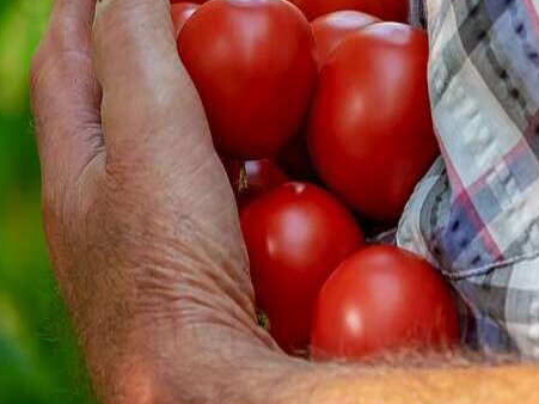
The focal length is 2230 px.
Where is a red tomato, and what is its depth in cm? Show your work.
Location: (374, 120)
Endpoints: (367, 215), (381, 24)
Apparent size = sqrt((381 - 367)^2 + (215 - 24)^2) = 192 px
Physical size ≈ 6.4 cm
Distance from the camera = focal length * physical size / apparent size = 2230 * 6.4 / 192 = 74.3 cm
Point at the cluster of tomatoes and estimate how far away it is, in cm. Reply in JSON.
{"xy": [306, 110], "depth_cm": 75.7}
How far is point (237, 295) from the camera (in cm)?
71.4
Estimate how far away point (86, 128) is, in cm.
78.8
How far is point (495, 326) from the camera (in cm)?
68.3
